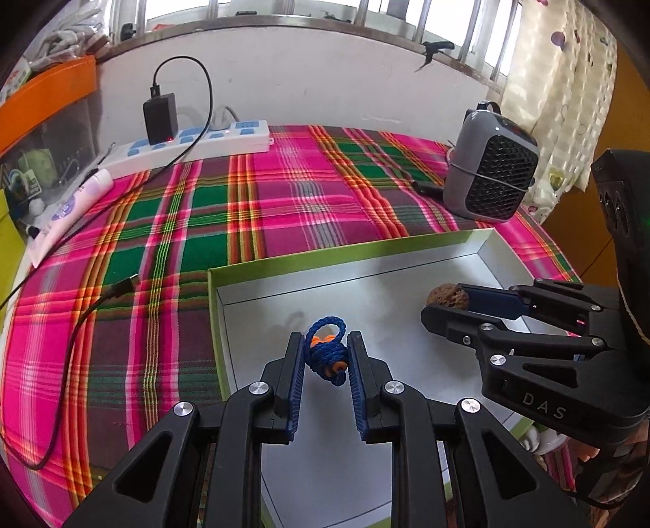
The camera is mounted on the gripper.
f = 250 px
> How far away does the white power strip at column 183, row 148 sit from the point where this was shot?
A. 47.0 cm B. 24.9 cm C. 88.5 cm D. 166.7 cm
B.
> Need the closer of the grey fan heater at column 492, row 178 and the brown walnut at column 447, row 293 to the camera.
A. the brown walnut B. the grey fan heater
A.
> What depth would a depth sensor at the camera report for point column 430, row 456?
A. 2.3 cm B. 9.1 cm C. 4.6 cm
C.
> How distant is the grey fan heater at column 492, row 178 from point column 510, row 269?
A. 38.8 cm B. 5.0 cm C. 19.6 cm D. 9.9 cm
D.
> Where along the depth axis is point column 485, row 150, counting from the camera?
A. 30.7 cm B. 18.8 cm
B.
